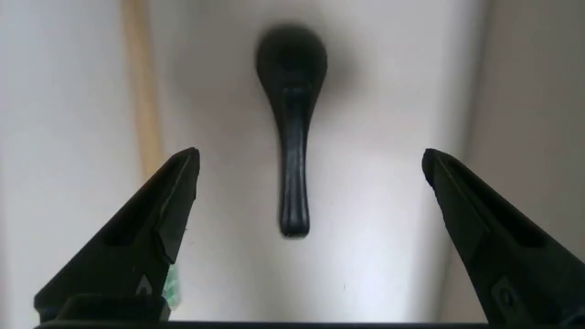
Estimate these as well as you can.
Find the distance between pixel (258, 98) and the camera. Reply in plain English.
21.5 cm or so.
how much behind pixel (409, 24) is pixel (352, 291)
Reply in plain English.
Roughly 5.2 cm.
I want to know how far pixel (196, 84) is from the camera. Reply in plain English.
I'd estimate 21.1 cm.
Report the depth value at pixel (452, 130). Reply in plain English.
Roughly 22.3 cm.
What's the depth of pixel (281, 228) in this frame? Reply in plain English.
It's roughly 23.5 cm from the lens.
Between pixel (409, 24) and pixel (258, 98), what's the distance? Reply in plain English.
Roughly 11.4 cm.
